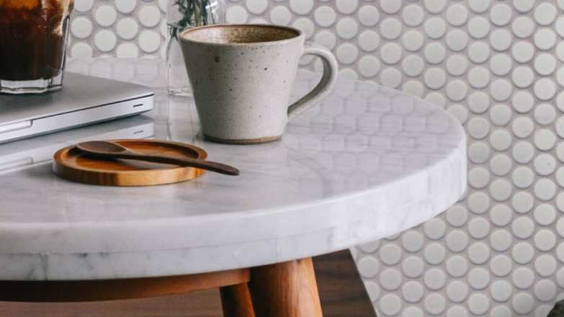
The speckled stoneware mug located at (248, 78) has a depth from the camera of 1.62 m.
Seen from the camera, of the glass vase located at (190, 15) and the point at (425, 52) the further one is the point at (425, 52).
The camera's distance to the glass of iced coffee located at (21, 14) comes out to 1.70 m.
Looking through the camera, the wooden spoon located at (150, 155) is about 1.55 m away.
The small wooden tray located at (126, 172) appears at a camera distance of 1.53 m.
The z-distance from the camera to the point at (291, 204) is 1.47 m.
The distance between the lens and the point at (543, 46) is 2.40 m.
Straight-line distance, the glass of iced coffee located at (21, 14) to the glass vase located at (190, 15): 0.20 m.
